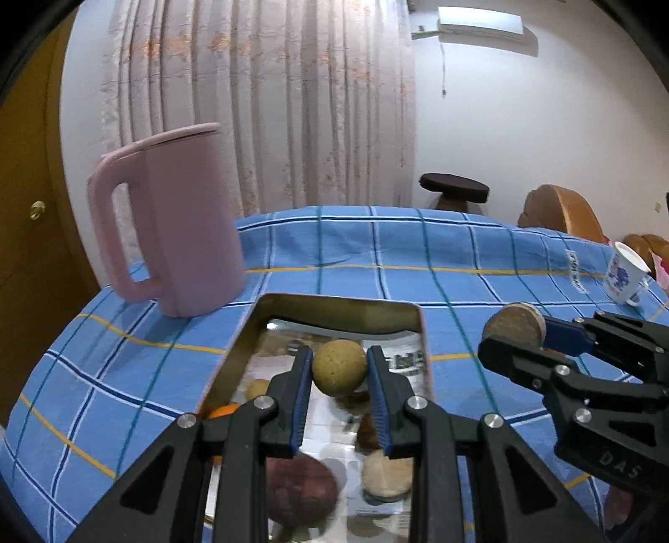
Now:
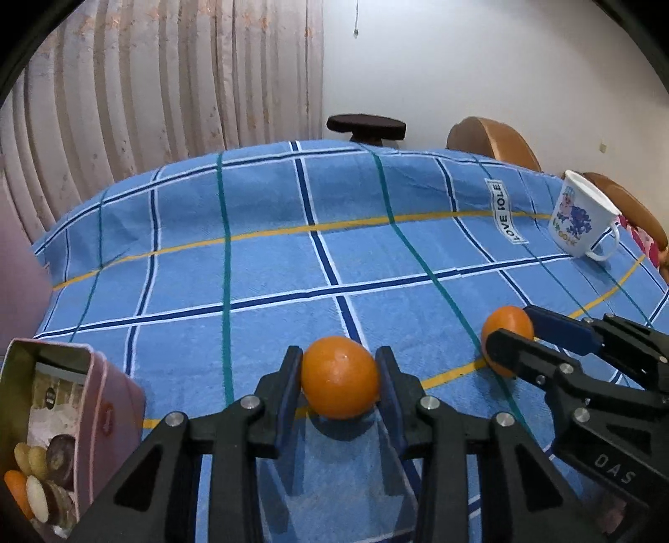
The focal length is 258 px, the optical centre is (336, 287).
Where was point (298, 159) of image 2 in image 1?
[468, 226]
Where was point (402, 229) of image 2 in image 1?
[522, 278]
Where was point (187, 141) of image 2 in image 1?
[304, 179]
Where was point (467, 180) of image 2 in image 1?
[555, 250]
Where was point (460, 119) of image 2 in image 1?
[537, 186]
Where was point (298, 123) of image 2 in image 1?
[394, 178]
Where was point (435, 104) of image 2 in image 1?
[514, 168]
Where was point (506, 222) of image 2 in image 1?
[576, 279]
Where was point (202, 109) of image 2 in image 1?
[319, 152]
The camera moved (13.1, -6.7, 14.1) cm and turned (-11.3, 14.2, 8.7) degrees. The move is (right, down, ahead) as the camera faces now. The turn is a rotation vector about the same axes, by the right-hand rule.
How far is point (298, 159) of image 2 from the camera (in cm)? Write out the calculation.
Match in image 1: (468, 226)
Lens distortion: too large to triangulate
Estimated depth: about 22.5 cm
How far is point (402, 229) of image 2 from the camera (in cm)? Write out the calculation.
Match in image 1: (522, 278)
Lens distortion: too large to triangulate
Estimated depth: about 23.7 cm
